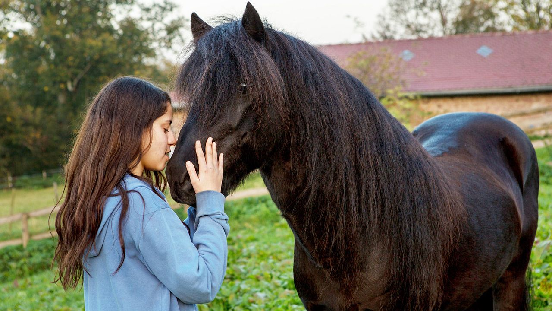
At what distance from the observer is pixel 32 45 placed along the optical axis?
21.3 meters

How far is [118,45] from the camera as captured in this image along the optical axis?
22.4 m

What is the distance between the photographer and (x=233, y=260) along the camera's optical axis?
18.1 feet

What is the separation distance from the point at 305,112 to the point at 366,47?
15.9 meters

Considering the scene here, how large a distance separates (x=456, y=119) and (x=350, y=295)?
1838mm

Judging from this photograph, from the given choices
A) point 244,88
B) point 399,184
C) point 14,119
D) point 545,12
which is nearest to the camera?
point 244,88

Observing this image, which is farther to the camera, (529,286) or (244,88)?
(529,286)

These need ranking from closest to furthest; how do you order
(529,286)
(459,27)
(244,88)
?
1. (244,88)
2. (529,286)
3. (459,27)

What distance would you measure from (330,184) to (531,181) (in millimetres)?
2194

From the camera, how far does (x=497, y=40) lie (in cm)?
2053

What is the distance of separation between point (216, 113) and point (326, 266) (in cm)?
85

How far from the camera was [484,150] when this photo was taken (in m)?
2.97

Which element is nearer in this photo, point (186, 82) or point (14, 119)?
point (186, 82)

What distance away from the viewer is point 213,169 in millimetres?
1511

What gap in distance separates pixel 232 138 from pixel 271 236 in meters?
5.84

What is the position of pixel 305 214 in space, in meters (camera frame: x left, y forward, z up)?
(-0.12, 1.83, -0.24)

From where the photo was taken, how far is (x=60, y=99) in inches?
914

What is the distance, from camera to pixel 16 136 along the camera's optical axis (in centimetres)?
2027

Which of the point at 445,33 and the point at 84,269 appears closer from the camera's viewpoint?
the point at 84,269

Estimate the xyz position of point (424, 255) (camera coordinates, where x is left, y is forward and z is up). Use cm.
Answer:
(-65, 193, -44)

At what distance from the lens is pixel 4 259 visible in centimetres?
818

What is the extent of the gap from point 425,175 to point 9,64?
25720 millimetres

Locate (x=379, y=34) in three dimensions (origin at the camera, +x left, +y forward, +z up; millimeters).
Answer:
(-4595, 19547, 5341)
